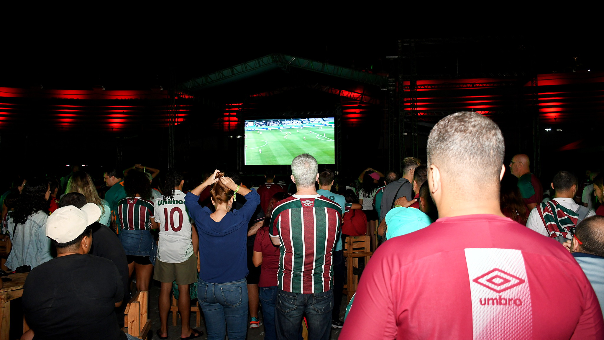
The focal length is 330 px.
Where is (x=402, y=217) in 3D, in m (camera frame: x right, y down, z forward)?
(0.52, 0.25, 1.72)

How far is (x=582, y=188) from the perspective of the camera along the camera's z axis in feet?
22.4

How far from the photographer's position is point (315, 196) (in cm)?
254

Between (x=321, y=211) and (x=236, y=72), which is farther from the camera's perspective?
(x=236, y=72)

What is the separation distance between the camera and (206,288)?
8.96 feet

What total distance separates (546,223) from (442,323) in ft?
9.12

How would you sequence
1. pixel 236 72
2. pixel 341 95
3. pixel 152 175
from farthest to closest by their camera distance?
pixel 341 95, pixel 236 72, pixel 152 175

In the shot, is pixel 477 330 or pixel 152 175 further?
pixel 152 175

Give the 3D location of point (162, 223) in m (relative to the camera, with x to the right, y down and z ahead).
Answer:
(-1.56, 0.60, 3.67)

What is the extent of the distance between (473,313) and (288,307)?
1.82 metres

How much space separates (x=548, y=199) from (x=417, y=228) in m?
2.46

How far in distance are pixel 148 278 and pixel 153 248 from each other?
0.39 metres

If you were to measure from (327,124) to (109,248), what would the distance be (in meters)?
11.4

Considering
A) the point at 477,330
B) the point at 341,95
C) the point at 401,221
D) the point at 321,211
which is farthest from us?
the point at 341,95

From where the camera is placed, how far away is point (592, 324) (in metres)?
0.85

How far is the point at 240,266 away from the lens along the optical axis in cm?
277

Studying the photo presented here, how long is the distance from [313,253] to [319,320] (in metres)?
0.50

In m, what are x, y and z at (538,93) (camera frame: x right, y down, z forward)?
(10.87, -3.51, 15.08)

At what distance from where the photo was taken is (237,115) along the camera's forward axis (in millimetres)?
13852

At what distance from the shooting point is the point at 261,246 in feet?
10.6

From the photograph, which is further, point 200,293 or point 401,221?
point 200,293

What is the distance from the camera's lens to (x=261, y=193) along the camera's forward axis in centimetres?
582

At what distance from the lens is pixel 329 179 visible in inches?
158
